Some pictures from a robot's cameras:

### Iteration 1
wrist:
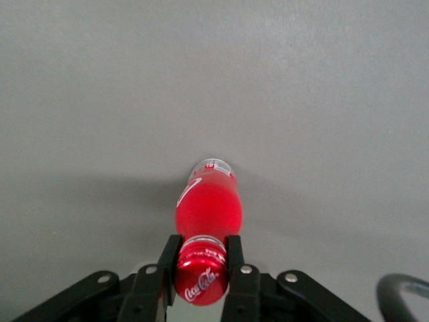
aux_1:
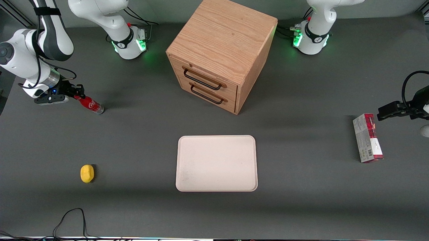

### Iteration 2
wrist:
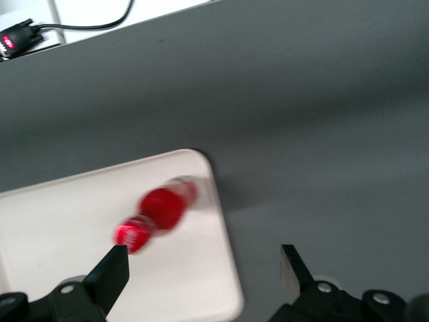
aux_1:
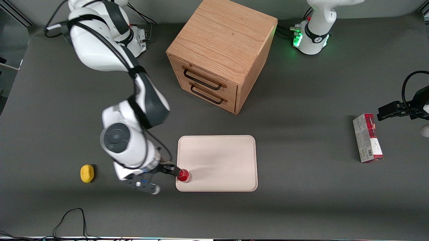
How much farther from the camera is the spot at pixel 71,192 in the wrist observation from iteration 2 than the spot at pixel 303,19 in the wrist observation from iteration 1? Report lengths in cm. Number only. 12.2
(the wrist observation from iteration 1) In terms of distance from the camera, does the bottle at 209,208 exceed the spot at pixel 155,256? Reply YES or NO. NO
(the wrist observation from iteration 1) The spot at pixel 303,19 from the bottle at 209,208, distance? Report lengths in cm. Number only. 23.7
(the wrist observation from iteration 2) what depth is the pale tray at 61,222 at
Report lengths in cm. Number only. 40.0
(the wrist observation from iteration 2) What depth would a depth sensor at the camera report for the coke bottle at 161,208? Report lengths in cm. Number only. 24.0
